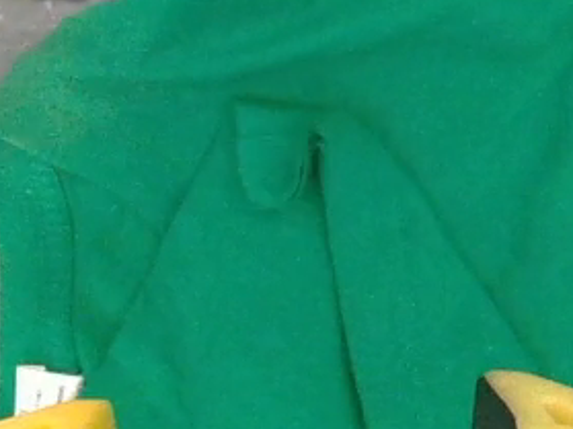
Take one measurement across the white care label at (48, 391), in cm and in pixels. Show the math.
Physical size ≈ 2.0 cm
Edge pixels: (15, 391), (79, 391)
Size in the image = 79 − 15 = 64 px
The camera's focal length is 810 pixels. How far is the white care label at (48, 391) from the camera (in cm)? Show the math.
Depth = focal length × physical size / size in the image = 810 × 2.0 / 64 = 25.3 cm
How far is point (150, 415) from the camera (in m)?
0.249
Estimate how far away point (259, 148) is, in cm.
25.0
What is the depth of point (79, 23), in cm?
25.2
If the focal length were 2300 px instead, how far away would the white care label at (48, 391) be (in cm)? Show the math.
Depth = focal length × physical size / size in the image = 2300 × 2.0 / 64 = 71.9 cm
